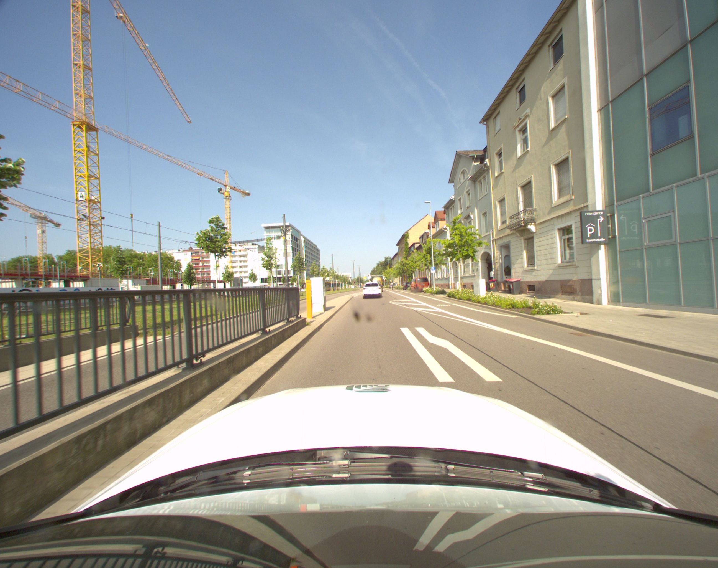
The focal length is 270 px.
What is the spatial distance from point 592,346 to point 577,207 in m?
10.8

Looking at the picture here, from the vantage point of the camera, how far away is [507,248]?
881 inches

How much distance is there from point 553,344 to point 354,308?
445 inches

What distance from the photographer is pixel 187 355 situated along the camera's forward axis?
11.1 ft

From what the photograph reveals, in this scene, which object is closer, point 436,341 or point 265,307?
point 265,307

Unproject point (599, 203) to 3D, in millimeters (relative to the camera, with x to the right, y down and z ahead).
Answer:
(11151, -3653, 12718)

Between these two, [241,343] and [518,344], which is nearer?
[241,343]

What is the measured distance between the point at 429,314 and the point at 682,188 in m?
10.1

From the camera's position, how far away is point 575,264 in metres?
14.3

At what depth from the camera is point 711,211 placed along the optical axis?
876 centimetres

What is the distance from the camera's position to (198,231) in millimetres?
15448

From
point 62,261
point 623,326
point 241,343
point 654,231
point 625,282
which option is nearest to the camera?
point 241,343

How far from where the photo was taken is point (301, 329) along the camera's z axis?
831 centimetres

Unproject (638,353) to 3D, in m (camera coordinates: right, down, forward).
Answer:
(5.83, 1.48, 5.71)

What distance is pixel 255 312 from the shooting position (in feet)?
17.9

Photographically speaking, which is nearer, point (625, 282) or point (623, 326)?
point (623, 326)

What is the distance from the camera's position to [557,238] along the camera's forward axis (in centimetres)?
1558

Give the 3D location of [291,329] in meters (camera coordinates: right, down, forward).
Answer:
(-1.97, 1.26, 7.26)

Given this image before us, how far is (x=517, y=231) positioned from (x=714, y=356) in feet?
50.3

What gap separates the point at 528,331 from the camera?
8.32 m

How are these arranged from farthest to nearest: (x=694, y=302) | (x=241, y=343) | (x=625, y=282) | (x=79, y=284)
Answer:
(x=79, y=284) → (x=625, y=282) → (x=694, y=302) → (x=241, y=343)

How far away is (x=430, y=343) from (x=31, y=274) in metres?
53.7

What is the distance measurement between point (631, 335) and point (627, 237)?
7287 mm
